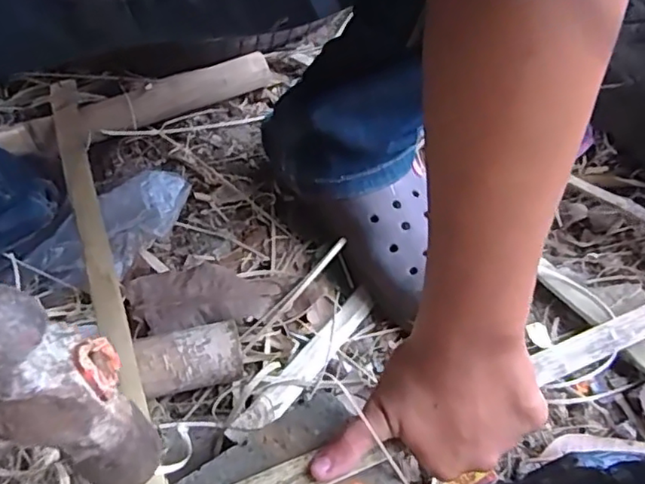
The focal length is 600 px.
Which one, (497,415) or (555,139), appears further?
(497,415)

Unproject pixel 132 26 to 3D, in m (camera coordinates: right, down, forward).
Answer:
(-0.133, -0.149, 0.424)

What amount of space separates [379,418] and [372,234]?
0.182m

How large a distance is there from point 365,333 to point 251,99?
1.094 ft

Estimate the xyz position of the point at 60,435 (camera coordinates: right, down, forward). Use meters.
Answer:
(-0.086, 0.064, 0.192)

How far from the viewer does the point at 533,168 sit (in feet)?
0.841

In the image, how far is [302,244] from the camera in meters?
0.550

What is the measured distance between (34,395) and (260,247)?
381mm

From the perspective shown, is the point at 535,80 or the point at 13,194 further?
the point at 13,194

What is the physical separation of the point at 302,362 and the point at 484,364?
174 millimetres

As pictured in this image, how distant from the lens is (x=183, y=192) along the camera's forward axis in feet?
1.732

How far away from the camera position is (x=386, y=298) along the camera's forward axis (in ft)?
1.607

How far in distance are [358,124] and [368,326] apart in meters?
0.167

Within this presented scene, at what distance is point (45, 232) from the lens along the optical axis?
49.6 centimetres

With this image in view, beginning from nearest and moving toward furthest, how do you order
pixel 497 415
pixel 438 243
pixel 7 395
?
pixel 7 395
pixel 438 243
pixel 497 415

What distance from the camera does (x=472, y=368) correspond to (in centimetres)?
31.5

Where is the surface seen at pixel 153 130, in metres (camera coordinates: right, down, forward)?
(-0.178, -0.117, 0.635)

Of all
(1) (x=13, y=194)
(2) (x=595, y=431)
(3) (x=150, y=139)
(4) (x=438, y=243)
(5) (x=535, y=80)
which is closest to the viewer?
(5) (x=535, y=80)

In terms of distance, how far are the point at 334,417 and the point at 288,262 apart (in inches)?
7.48

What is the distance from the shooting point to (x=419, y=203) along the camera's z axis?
504mm

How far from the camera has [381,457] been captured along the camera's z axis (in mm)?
342

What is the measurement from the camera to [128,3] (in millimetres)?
397
